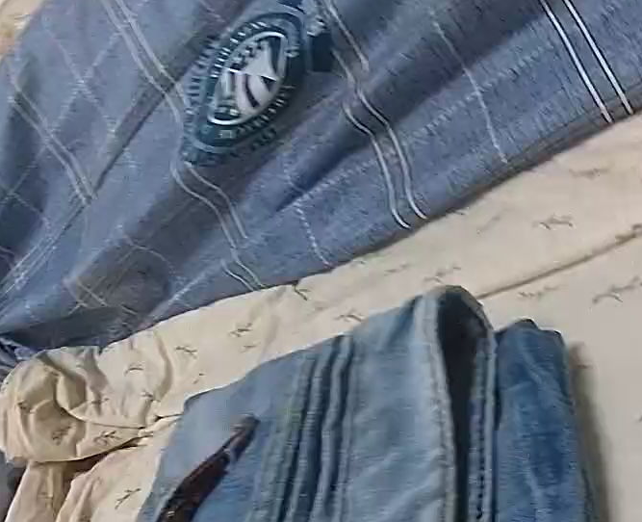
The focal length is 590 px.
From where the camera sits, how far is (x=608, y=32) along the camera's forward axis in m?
0.335

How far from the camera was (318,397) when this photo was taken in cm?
22.9

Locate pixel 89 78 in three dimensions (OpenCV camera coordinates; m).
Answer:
(-0.242, -0.194, 0.560)

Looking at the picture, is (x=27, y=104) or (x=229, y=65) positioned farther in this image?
(x=27, y=104)

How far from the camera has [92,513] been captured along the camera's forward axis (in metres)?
0.474

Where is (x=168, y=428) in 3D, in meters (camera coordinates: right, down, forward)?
(-0.135, 0.138, 0.487)

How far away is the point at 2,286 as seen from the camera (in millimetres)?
679

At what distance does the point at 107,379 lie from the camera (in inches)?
22.66

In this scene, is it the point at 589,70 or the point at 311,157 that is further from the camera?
the point at 311,157

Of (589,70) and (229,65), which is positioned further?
(229,65)

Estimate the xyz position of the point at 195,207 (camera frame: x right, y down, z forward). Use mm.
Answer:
(-109, -48, 506)

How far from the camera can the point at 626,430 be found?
0.597ft

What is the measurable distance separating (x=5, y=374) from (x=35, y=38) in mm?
400

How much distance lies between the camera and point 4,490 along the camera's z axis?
0.499 m

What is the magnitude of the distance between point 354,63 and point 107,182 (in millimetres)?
294

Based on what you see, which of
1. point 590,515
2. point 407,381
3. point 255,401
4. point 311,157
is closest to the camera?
point 590,515

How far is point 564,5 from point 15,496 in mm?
626

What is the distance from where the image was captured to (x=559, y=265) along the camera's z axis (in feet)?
0.951

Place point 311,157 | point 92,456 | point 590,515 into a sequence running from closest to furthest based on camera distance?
point 590,515, point 311,157, point 92,456

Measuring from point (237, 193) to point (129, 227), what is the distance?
0.101 meters

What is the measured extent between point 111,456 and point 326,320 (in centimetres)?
27.1

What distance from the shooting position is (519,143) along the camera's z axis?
1.205 ft

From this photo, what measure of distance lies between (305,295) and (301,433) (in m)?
0.253
